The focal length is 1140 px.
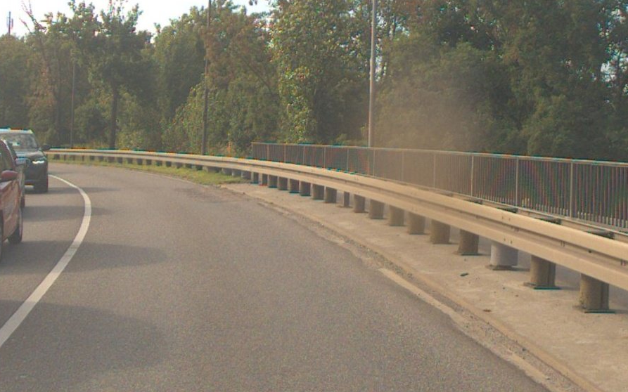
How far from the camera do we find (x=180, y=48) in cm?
6996

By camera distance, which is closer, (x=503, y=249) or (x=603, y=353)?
(x=603, y=353)

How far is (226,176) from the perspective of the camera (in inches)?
1316

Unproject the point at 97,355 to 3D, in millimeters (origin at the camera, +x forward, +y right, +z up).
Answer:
(7965, -1513, -1063)

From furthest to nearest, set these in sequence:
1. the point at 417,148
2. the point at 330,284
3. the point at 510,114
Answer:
the point at 510,114 > the point at 417,148 > the point at 330,284

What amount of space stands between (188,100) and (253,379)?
209 ft

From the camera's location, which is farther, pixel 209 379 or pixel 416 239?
pixel 416 239

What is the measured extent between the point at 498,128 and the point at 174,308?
21419 mm

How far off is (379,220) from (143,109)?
4116 centimetres

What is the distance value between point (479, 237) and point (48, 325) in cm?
567

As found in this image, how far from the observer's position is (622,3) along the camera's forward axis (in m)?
31.7

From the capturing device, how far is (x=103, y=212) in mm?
21200

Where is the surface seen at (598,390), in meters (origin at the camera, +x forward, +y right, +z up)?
(6.57, 1.62, -1.05)

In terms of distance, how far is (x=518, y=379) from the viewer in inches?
271

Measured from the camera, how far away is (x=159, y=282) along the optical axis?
37.8ft

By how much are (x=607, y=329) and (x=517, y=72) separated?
81.6 ft

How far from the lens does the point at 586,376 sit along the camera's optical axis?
6913 mm

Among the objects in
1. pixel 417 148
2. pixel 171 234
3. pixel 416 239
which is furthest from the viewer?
pixel 417 148

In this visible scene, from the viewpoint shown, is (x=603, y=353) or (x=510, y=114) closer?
(x=603, y=353)

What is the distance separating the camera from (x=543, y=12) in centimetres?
3092

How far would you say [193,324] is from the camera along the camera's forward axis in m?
9.08

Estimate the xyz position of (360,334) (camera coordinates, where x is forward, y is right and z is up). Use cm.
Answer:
(865, 35, -100)

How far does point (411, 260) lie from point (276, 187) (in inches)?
605
